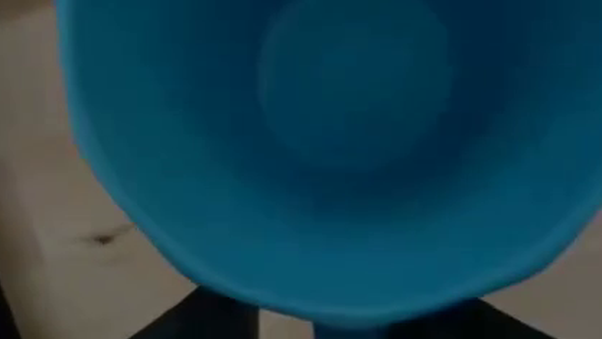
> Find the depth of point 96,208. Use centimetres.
18.4cm
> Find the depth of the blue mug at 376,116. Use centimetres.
12.9cm
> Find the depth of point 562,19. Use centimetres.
8.8cm
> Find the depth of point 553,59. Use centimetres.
9.1cm
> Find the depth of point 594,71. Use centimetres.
8.1cm
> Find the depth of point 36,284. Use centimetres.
19.3cm
